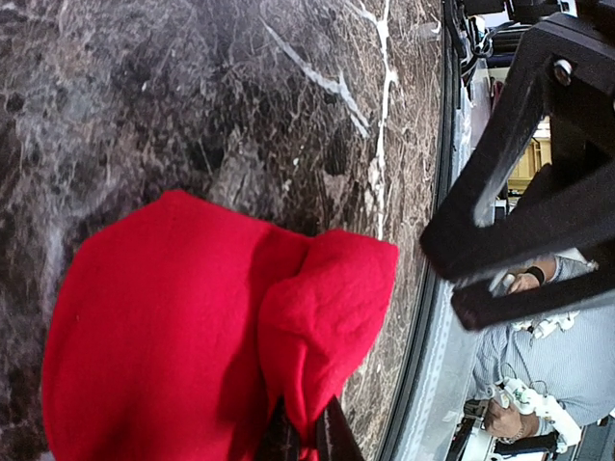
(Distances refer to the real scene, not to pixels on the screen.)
From point [199, 169] to point [506, 382] it is 1.011 meters.
Of point [307, 157] and point [506, 382], the more remote from the camera is point [506, 382].
The actual distance between point [415, 387] and point [342, 280] is close to 0.212 meters.
The estimated distance from point [307, 157] to point [450, 181] is 0.217 meters.
The z-distance from the camera to point [342, 280] is 0.081 meters.
The camera is separated from point [450, 181] by 0.280 meters.
Measured from the camera, point [415, 387] sits behind point [505, 156] by 0.165 meters.
